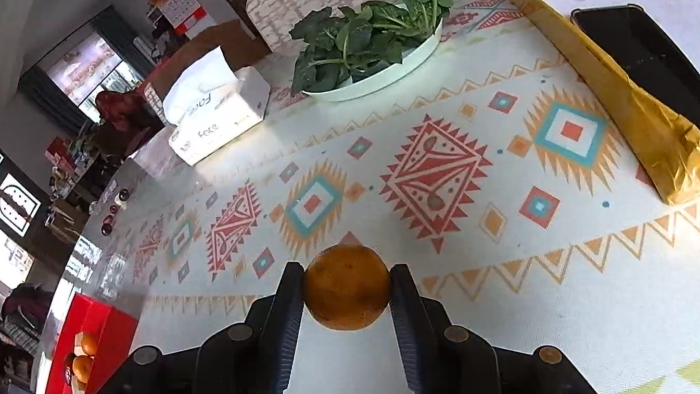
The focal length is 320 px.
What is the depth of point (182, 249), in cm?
30.4
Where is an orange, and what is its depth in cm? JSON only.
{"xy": [346, 288], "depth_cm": 10.3}
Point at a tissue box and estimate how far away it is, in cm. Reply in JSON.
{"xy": [231, 110], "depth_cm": 36.5}
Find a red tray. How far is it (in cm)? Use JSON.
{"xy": [112, 326], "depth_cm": 24.2}
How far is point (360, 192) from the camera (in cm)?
21.6
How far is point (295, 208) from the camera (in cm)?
24.4
